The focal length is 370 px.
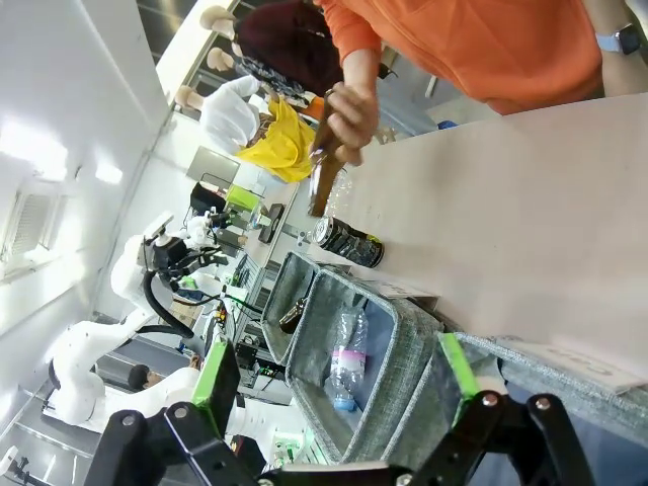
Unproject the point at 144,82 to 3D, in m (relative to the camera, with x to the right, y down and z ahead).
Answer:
(-2.069, -1.925, 3.559)

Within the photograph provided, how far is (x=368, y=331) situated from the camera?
613 millimetres

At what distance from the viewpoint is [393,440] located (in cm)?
33.9

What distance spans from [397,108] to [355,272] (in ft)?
5.290

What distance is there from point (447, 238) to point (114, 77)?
11.495 feet

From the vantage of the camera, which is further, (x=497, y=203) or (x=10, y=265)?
(x=10, y=265)

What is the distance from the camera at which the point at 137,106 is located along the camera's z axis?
3.715 metres

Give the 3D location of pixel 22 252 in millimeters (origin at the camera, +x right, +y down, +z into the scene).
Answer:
(-2381, 18, 2199)

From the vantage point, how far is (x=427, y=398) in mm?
342

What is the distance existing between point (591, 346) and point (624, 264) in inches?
3.19

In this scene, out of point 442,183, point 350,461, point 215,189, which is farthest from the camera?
point 215,189

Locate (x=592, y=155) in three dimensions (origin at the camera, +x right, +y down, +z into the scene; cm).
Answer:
(29.9, -10.6, 32.3)

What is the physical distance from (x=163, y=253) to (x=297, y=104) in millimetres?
2022

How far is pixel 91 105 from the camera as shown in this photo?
8.449ft

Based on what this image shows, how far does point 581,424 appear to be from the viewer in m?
0.229

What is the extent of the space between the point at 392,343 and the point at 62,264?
3.840 m

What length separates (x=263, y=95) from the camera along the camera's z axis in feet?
8.258

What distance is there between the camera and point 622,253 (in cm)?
26.2

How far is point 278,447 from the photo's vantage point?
91.8 centimetres

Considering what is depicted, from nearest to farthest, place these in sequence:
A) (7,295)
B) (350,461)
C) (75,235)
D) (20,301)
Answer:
(350,461), (7,295), (20,301), (75,235)

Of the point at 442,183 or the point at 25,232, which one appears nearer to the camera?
the point at 442,183

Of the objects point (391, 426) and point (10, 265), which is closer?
point (391, 426)

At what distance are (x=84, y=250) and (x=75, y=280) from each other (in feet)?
1.214
